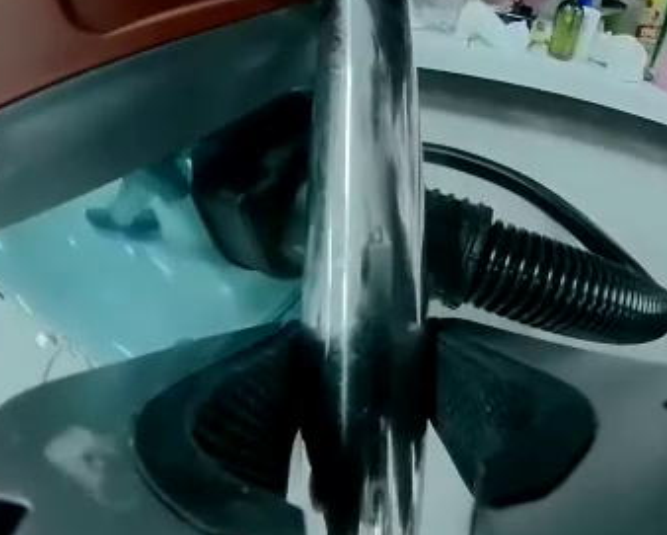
(1) Check whether the chrome wand near column 356, row 149 lies at a greater depth than the spot at column 435, row 87.
Solution: no
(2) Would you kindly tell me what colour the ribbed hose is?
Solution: The ribbed hose is black.
(3) Between the spot at column 571, row 123 and the chrome wand near column 356, row 149, what's the distance?
Solution: 79.5 cm
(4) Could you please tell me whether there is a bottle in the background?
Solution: Yes, there is.
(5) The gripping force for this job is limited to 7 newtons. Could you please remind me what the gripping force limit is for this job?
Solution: The gripping force limit is 7 newtons.
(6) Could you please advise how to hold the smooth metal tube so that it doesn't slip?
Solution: Grip it firmly and evenly.
